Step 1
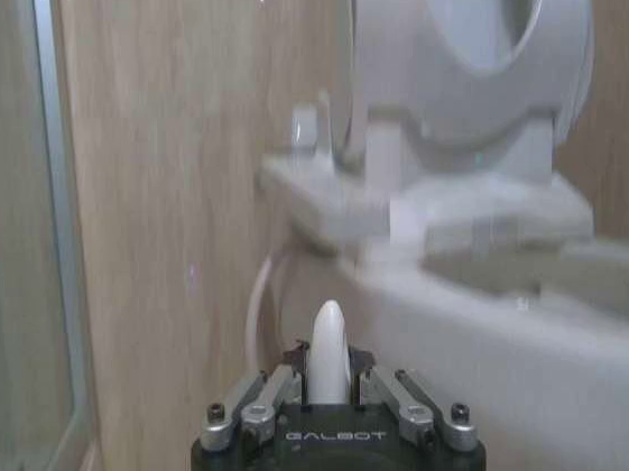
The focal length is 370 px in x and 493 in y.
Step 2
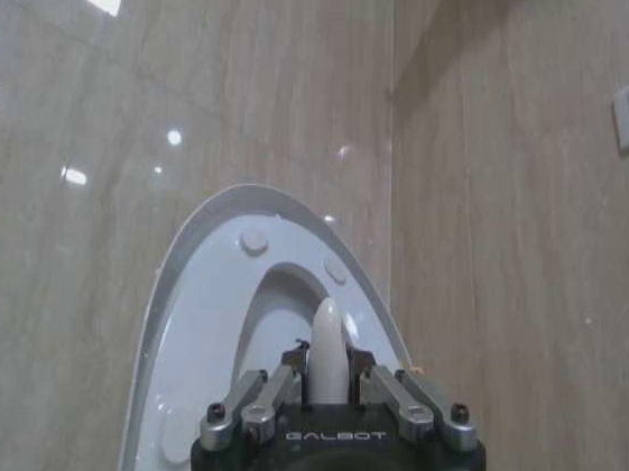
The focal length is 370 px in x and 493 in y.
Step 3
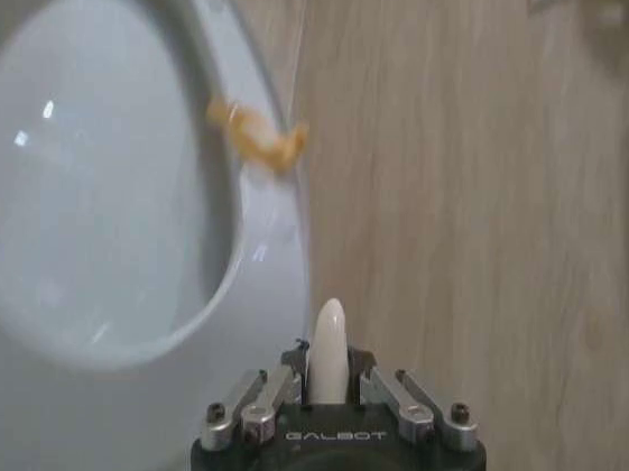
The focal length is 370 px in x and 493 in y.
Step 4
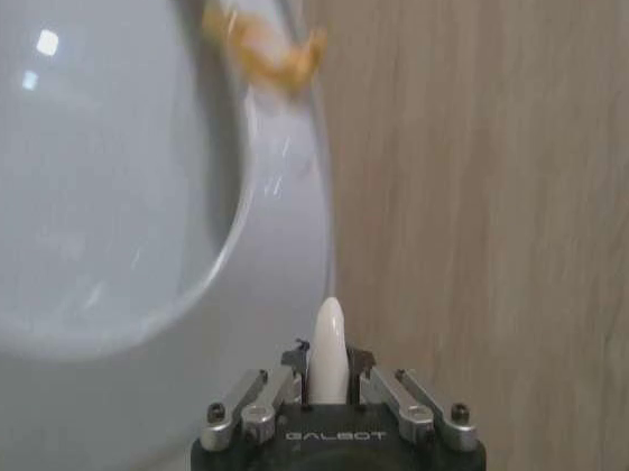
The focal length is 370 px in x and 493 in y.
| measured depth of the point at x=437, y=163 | 56.7 cm |
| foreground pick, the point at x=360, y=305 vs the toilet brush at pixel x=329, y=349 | The toilet brush at pixel x=329, y=349 |
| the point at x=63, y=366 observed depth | 17.2 cm |
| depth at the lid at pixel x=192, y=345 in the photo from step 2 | 36.8 cm |
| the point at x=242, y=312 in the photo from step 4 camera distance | 25.3 cm |
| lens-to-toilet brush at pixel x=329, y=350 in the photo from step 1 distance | 18.2 cm |
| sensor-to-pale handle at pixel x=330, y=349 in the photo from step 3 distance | 18.9 cm |
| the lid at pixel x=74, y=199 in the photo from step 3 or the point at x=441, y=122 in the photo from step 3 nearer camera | The lid at pixel x=74, y=199 in the photo from step 3 |
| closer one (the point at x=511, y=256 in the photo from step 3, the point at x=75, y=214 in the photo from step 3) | The point at x=75, y=214 in the photo from step 3 |
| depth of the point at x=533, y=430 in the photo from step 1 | 26.8 cm |
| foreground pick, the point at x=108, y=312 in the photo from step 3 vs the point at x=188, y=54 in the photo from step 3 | The point at x=108, y=312 in the photo from step 3 |
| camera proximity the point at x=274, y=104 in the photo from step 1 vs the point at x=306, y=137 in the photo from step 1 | The point at x=306, y=137 in the photo from step 1 |
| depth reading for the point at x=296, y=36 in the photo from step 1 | 79.7 cm |
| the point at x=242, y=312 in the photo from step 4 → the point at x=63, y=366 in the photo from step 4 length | 10.7 cm |
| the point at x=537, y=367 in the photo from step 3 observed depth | 47.1 cm |
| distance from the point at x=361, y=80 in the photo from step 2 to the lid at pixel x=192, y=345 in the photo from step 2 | 92.0 cm |
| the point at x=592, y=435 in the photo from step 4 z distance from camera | 40.5 cm |
